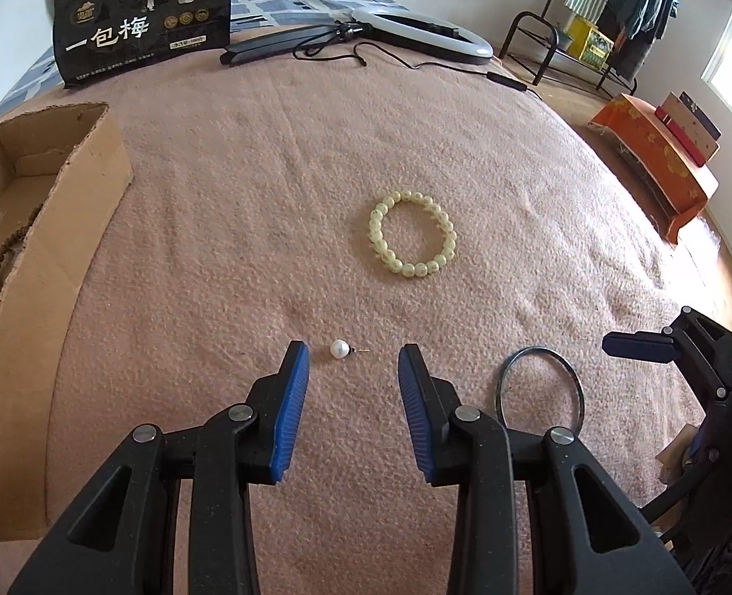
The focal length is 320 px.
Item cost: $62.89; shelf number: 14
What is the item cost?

$62.89

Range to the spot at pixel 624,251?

24.9 centimeters

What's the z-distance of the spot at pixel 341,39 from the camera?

33.0 centimeters

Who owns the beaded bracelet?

I can't tell from the photo who owns it.

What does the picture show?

Black gripper jaws with blue pads reach over a pinkish-brown cloth holding a few pieces of jewelry, with a cardboard box to the left.

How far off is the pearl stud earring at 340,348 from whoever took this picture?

15.2 centimeters

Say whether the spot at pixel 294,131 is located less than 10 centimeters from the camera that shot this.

nope

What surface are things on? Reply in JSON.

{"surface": "fuzzy cloth", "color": "pinkish-brown"}

